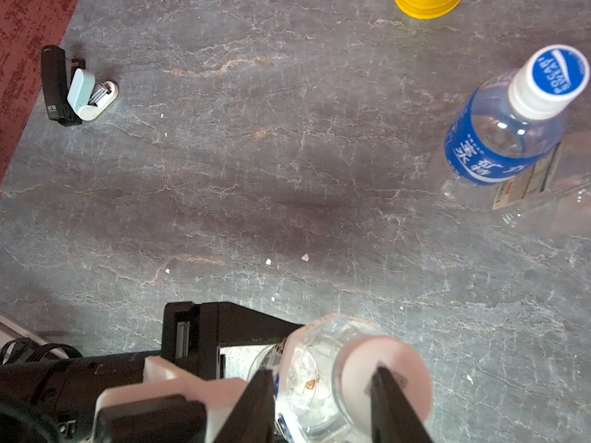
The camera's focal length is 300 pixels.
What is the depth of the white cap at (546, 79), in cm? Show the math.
Real size ≈ 2.9 cm
Edge pixels: (528, 61), (569, 102)
Apparent size = √((569 - 528)² + (102 - 61)²) = 58 px
Distance from the camera = focal length · real size / apparent size = 300 · 2.9 / 58 = 15.0 cm
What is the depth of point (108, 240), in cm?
43.3
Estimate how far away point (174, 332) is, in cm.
15.8
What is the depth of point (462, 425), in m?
0.326
